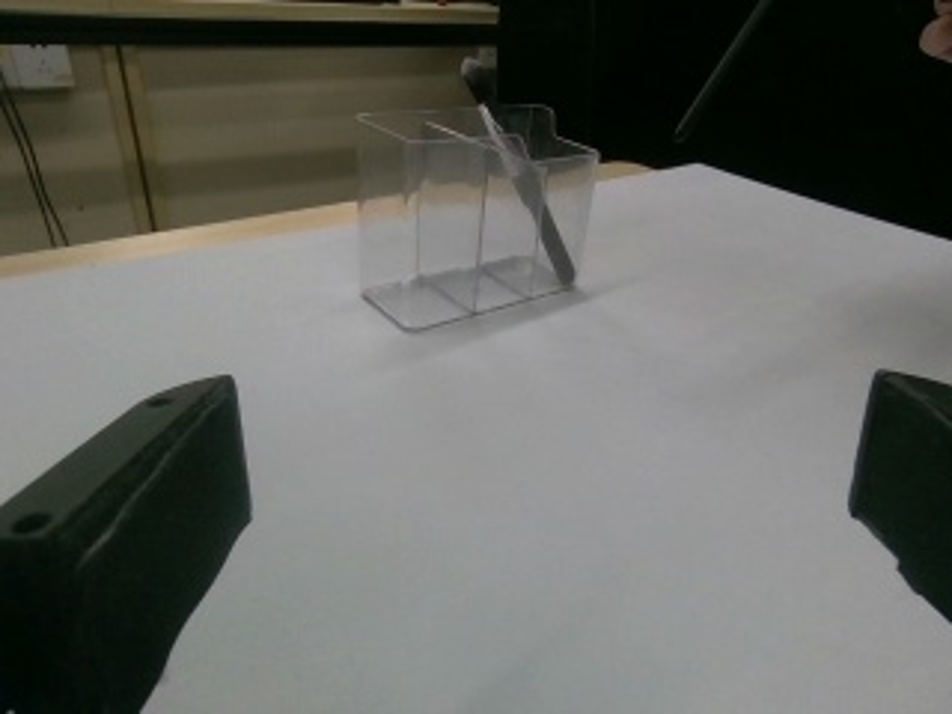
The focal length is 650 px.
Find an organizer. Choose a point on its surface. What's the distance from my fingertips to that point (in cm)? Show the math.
Where the fingertips would meet: at (540, 400), depth ≈ 11.4 cm
Organizer: at (474, 182), depth ≈ 32.1 cm
Ahead = object depth - fingertip depth = 32.1 - 11.4 = 20.7 cm
Right of the fingertips ≈ -1.5 cm
Down from the fingertips ≈ -9.4 cm
Distance = √(ahead² + right² + down²) = √(20.7² + (-1.5)² + (-9.4)²) = 22.8 cm
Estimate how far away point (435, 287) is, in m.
0.338
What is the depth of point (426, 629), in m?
0.193
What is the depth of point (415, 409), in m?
0.288
